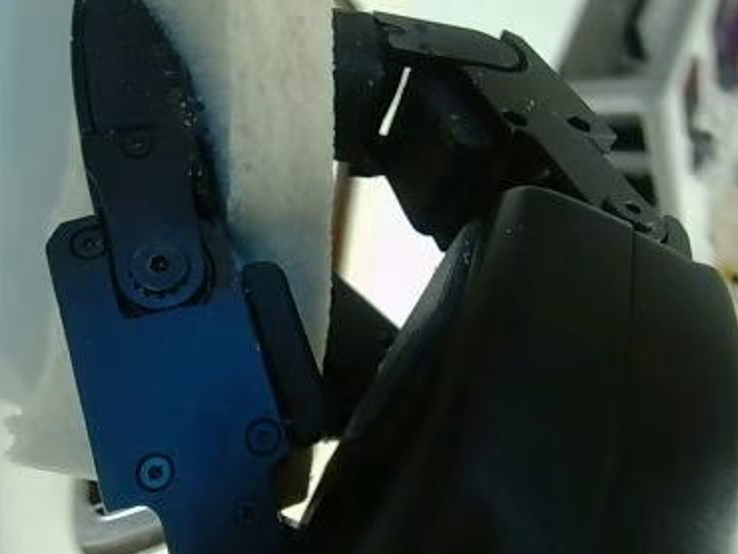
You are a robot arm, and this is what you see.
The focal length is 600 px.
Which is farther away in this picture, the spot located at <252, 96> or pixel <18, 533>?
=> pixel <18, 533>
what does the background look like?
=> it's a bright, blurry indoor-looking space with pale, whitish shapes.
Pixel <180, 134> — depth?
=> 0.079 metres
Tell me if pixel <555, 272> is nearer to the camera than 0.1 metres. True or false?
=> true
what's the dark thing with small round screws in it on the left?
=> it's a finger of the robot's gripper, with a bluish sheen on its lower part.
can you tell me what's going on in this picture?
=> it's a close-up from a robot's wrist camera, showing a dark mechanical gripper around a pale, off-white piece of material with a blurry bright background.
